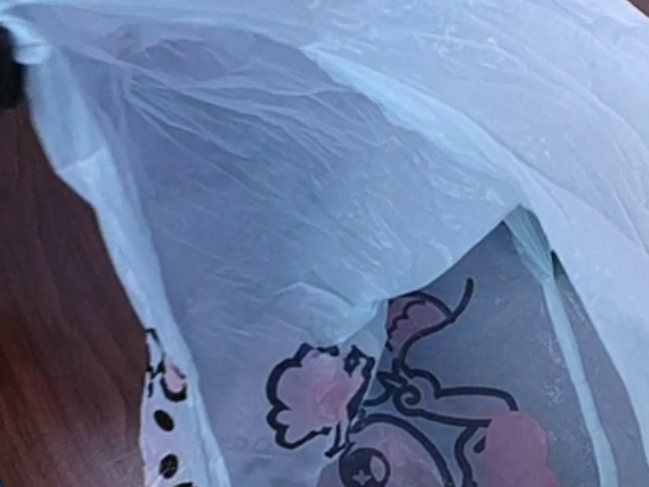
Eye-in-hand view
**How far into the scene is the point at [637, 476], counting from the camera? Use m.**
Depth: 0.210 meters.

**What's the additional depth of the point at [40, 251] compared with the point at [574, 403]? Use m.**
0.084 meters more distance.

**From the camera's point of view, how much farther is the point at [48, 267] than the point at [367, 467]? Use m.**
by 0.078 meters

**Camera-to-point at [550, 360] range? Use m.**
Maybe 0.243 meters.

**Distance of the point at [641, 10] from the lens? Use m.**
It's about 0.345 meters away.

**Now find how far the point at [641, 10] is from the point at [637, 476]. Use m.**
Around 0.338 meters, point to point.

